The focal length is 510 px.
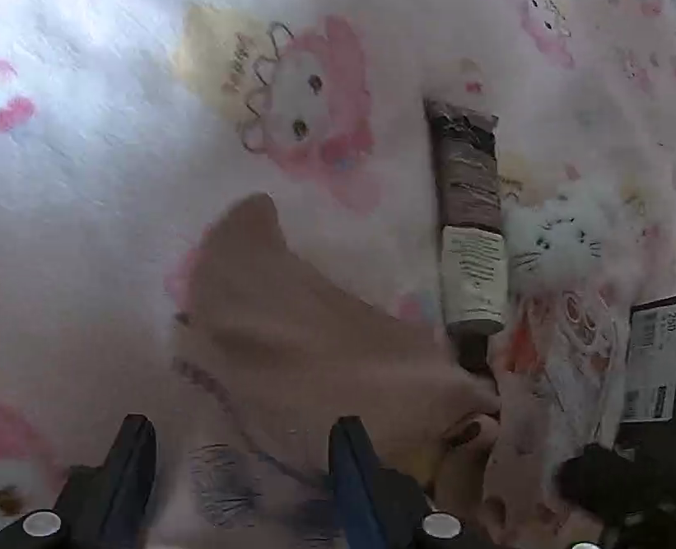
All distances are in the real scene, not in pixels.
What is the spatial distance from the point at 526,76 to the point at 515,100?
3.2 cm

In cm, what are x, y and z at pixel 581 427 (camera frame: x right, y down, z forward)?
(14.4, 8.4, 25.8)

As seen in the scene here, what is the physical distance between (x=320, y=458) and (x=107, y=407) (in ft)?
0.194

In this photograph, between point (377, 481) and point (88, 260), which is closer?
point (377, 481)

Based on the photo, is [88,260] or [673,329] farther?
[673,329]

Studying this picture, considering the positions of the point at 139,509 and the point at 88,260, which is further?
the point at 88,260

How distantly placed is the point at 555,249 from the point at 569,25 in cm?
25.2

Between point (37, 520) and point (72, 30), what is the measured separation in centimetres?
13.7

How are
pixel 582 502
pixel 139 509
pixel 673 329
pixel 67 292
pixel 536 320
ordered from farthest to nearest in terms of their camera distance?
pixel 673 329
pixel 536 320
pixel 582 502
pixel 67 292
pixel 139 509

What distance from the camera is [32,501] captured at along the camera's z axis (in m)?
0.095

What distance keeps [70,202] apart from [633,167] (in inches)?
17.60

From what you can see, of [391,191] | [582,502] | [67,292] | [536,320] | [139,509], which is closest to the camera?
[139,509]

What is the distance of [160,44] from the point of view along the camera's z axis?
0.146 m

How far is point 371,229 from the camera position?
196mm

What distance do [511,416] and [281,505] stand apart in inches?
5.60

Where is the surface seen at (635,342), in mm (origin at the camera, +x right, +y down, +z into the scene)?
(238, 49, 348)

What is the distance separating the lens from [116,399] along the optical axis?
0.120m

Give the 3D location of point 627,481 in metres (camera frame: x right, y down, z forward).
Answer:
(0.113, 0.073, 0.157)

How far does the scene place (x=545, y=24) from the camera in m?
0.348

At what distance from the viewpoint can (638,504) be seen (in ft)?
0.484

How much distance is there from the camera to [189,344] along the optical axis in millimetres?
134

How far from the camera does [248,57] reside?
0.167 m

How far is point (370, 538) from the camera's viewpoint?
0.084 metres
